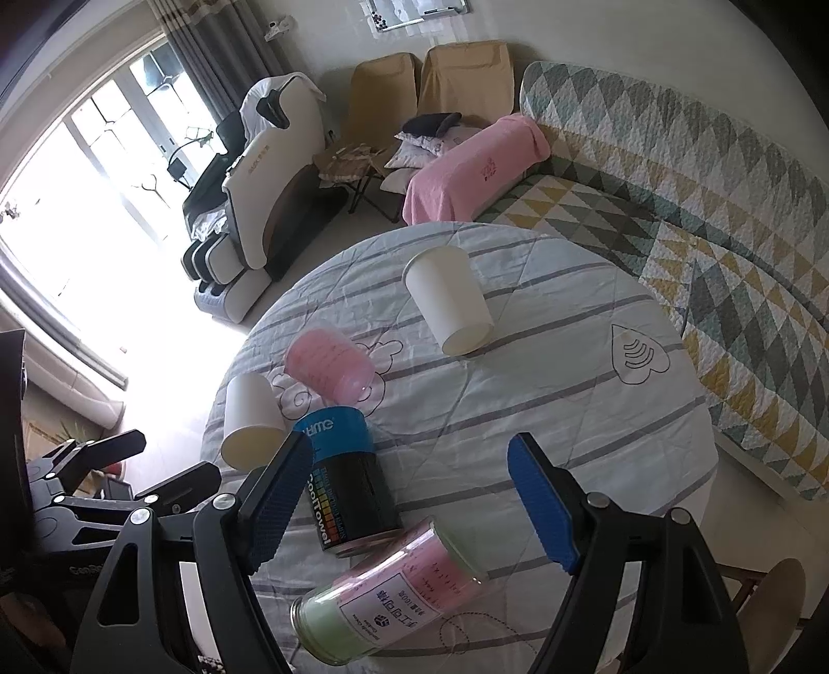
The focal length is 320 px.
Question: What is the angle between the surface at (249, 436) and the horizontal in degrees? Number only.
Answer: 79

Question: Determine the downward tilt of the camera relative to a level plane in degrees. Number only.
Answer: 52

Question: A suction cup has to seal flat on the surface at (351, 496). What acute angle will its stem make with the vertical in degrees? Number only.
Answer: 26

